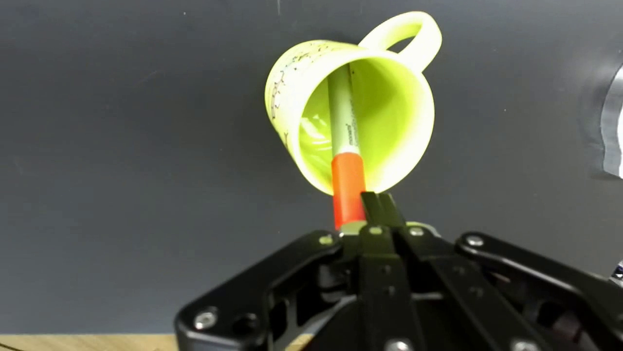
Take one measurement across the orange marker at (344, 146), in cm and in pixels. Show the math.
True size ≈ 1.5 cm
Endpoints: (332, 147), (358, 146)
Size in the image = √((358 − 332)² + (147 − 146)²) = 26 px
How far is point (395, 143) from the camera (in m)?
0.224
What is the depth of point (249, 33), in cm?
24.9
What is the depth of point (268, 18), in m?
0.249
